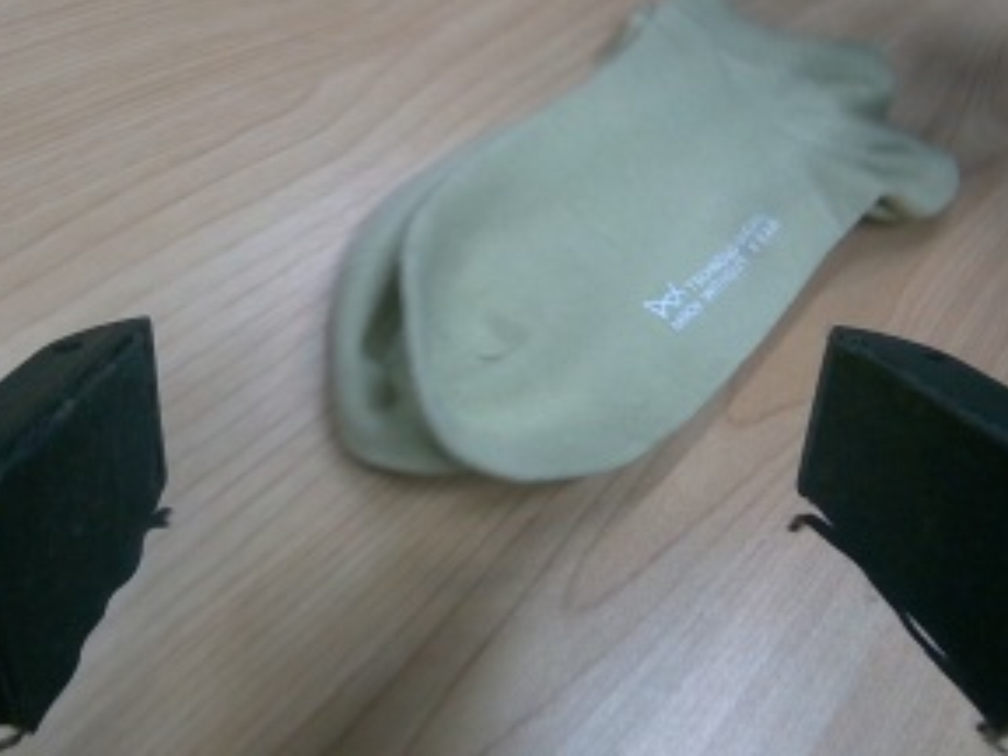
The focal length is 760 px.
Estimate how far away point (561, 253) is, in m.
0.173
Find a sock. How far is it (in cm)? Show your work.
Pixel: (575, 274)
Edges: (520, 123), (714, 389)
Apparent size = √((714 - 520)² + (389 - 123)²) = 329 px
Real size ≈ 7.5 cm
Depth = focal length · real size / apparent size = 760 · 7.5 / 329 = 17.3 cm
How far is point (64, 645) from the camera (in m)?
0.073
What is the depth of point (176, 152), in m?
0.177
